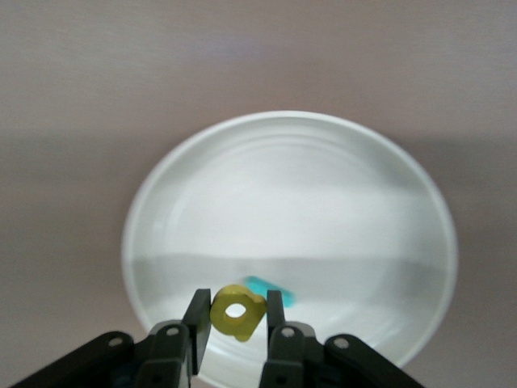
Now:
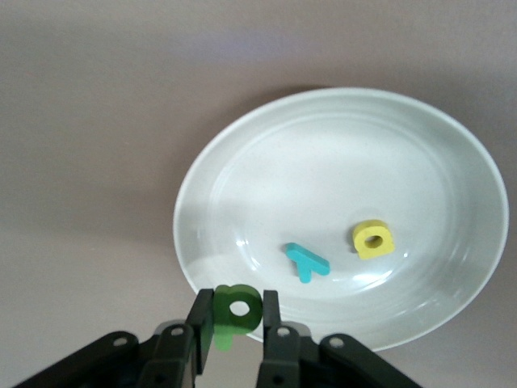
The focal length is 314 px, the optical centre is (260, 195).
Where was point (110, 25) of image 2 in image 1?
[55, 87]
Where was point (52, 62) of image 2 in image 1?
[5, 125]
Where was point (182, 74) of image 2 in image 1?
[121, 123]
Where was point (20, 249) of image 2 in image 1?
out of view
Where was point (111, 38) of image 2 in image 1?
[56, 98]
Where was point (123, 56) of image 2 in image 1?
[68, 112]
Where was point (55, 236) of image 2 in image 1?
[12, 298]
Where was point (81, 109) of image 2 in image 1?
[33, 165]
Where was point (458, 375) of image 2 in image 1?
out of view
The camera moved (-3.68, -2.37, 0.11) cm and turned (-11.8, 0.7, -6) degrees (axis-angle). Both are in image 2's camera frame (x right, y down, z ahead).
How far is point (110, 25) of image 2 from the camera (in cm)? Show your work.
Match in image 1: (55, 87)
Lens distortion: small
Corrected for the turn = (55, 87) rotated by (11.8, -0.7, 6) degrees = (44, -18)
Parallax in x = 44 - 110 = -66 px
Pixels from centre = 44 - 260 = -216 px
Depth = (focal length * move right - pixels from centre * move ahead) / parallax = (314 * (-3.68) - (-216) * 0.11) / (-66) = (-1155.52 - (-23.76)) / (-66) = -1131.76 / (-66) = 17.1 cm
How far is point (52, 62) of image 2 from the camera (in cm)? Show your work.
Match in image 1: (5, 125)
Lens distortion: small
Corrected for the turn = (5, 125) rotated by (11.8, -0.7, 6) degrees = (-10, 22)
Parallax in x = -10 - 52 = -62 px
Pixels from centre = -10 - 260 = -270 px
Depth = (focal length * move right - pixels from centre * move ahead) / parallax = (314 * (-3.68) - (-270) * 0.11) / (-62) = (-1155.52 - (-29.7)) / (-62) = -1125.82 / (-62) = 18.2 cm
